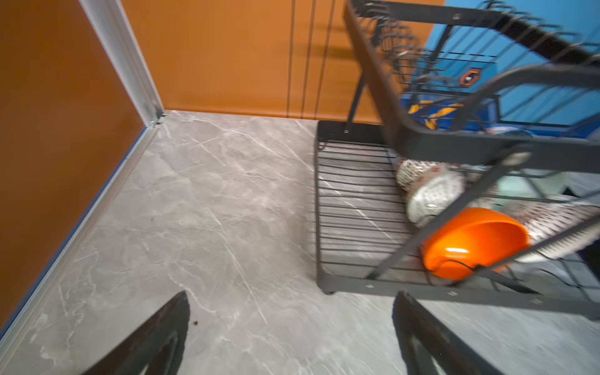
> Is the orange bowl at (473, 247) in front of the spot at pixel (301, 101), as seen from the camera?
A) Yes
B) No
A)
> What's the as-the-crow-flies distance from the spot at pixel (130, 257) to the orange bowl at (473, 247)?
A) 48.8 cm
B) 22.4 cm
A)
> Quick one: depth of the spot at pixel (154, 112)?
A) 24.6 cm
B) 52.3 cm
B)
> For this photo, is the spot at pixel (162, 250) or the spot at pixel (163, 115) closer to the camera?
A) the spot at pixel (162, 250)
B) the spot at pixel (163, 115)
A)
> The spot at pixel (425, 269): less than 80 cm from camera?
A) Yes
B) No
A)
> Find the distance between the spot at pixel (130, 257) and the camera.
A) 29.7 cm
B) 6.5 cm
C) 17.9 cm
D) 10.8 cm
A)
